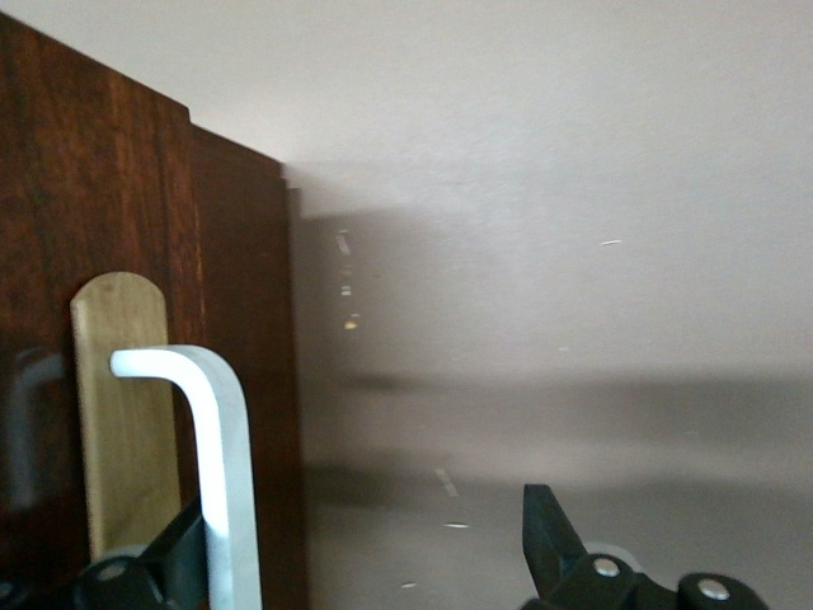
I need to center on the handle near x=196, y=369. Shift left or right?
left
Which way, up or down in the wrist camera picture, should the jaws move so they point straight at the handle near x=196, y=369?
up
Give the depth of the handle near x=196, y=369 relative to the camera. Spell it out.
thirteen centimetres
